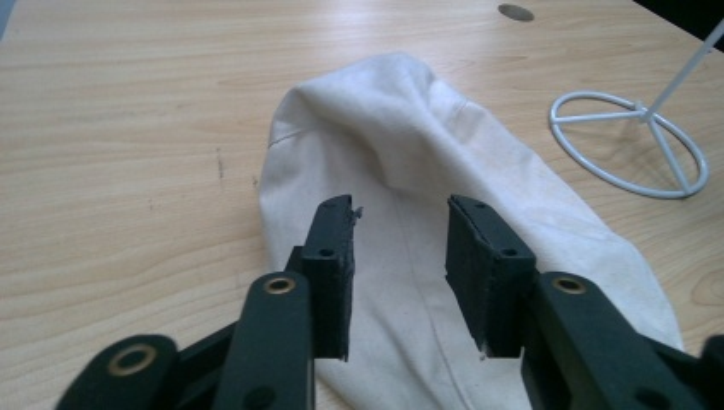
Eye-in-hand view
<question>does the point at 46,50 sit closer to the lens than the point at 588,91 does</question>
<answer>Yes.</answer>
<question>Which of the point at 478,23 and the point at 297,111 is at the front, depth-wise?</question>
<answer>point at 297,111</answer>
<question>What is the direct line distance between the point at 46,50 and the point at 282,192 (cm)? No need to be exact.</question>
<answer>28</answer>
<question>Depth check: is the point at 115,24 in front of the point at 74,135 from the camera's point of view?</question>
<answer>No.</answer>
